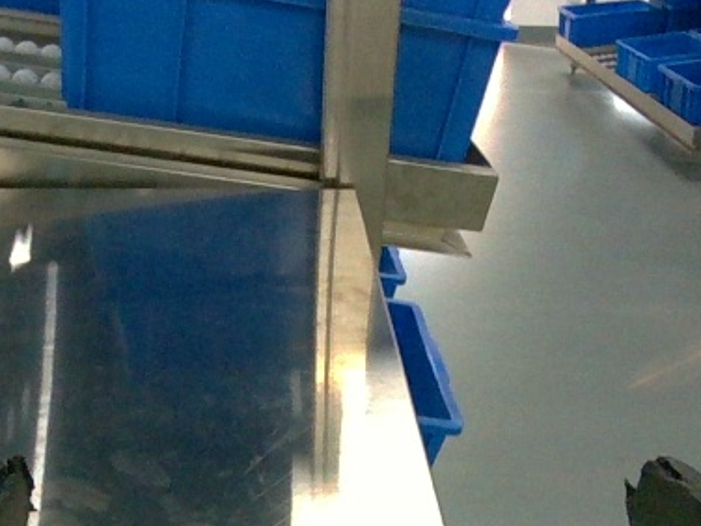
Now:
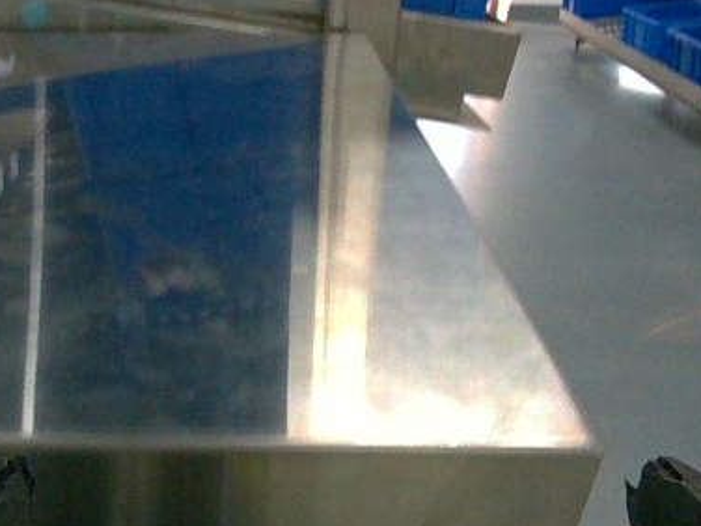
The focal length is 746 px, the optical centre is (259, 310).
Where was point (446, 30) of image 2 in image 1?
[431, 174]
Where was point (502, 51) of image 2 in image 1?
[484, 192]
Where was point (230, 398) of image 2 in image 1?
out of view
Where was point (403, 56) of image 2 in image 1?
[392, 195]
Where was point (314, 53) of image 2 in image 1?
[309, 212]
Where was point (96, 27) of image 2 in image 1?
[112, 179]
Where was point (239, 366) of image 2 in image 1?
out of view
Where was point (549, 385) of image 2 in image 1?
out of view
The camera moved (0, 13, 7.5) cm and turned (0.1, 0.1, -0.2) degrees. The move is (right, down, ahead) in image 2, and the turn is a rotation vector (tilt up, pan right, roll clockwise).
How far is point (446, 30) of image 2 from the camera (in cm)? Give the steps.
Match in image 1: (431, 174)
Lens distortion: small
With the camera's turn undone = (431, 174) rotated by (-0.1, -0.1, 0.2) degrees = (430, 176)
Disparity in y = 176 - 30 = 146 px
Pixels from centre = 176 - 310 = -134 px
Depth = (focal length * move down - pixels from centre * move ahead) / disparity = (746 * 13 - (-134) * 7.5) / 146 = (9698 - (-1005)) / 146 = 10703 / 146 = 73.3 cm
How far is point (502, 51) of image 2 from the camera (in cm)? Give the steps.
Match in image 1: (484, 192)
Lens distortion: small
With the camera's turn undone = (484, 192) rotated by (-0.1, -0.1, 0.2) degrees = (483, 194)
Disparity in y = 194 - 51 = 143 px
Pixels from centre = 194 - 310 = -116 px
Depth = (focal length * move down - pixels from centre * move ahead) / disparity = (746 * 13 - (-116) * 7.5) / 143 = (9698 - (-870)) / 143 = 10568 / 143 = 73.9 cm
